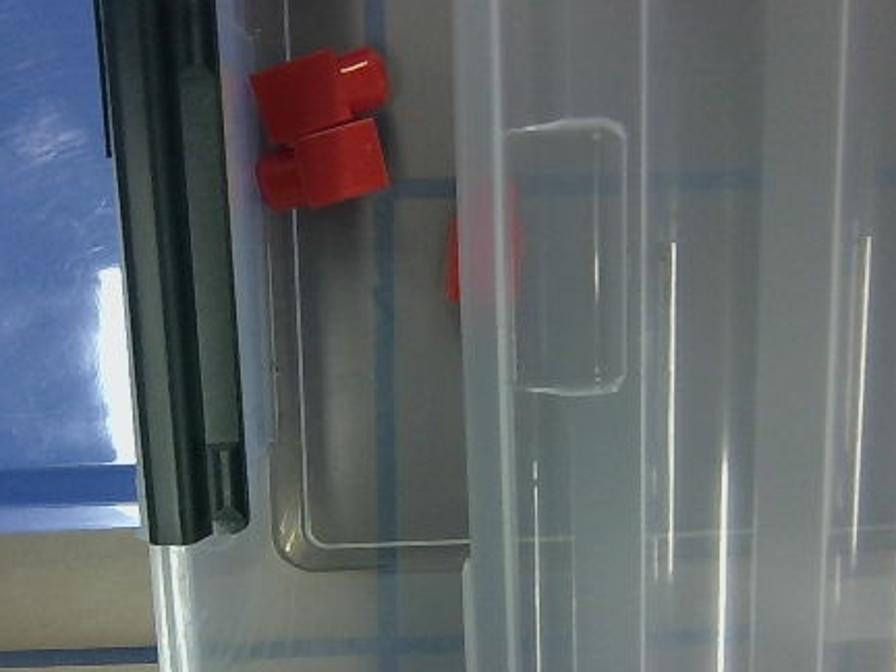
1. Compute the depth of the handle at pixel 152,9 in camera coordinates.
It's 280 mm away.
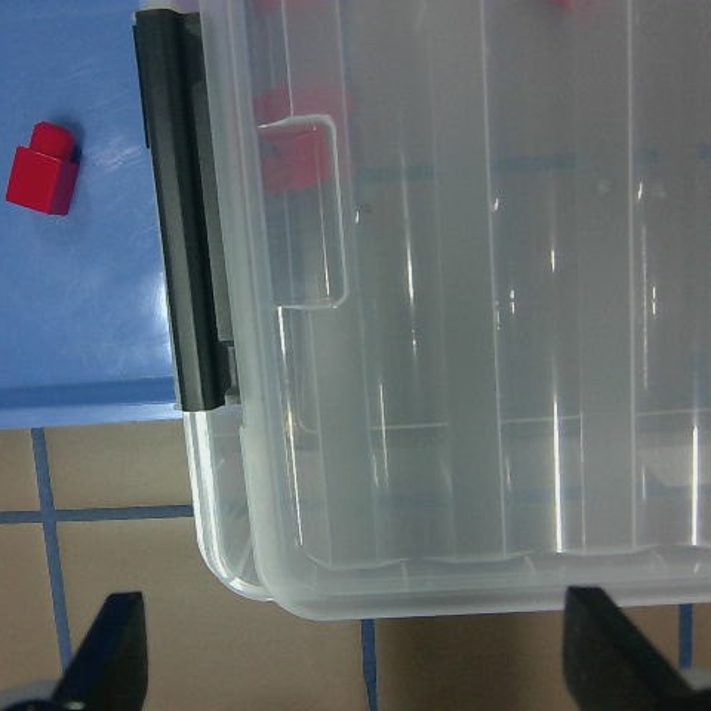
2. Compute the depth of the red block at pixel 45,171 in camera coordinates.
It's 449 mm away.
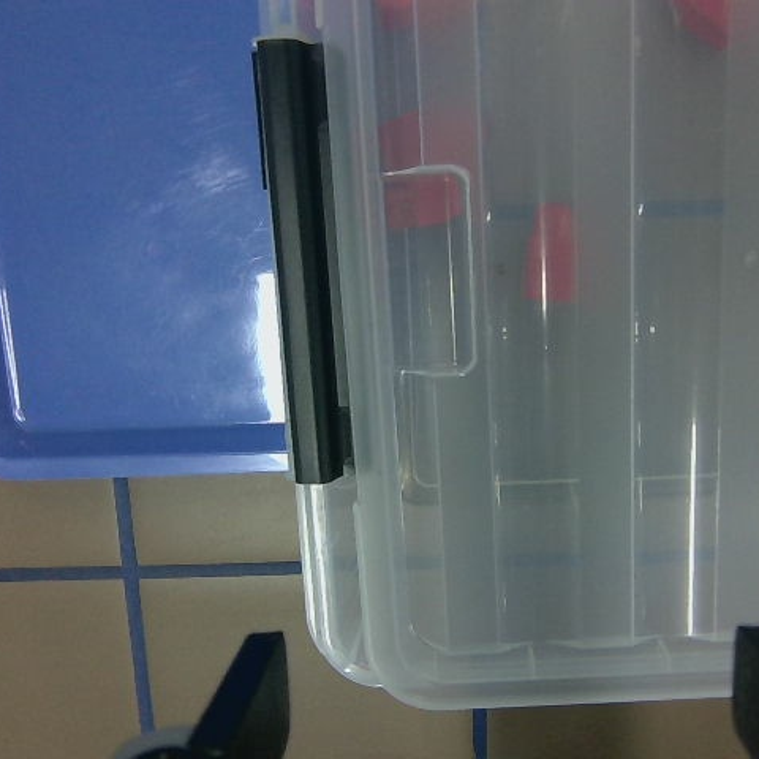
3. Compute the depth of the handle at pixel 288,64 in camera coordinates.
It's 277 mm away.
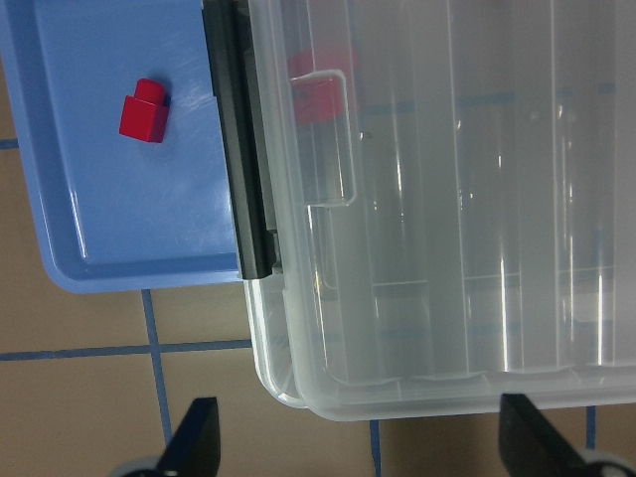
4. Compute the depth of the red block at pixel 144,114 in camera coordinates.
It's 437 mm away.
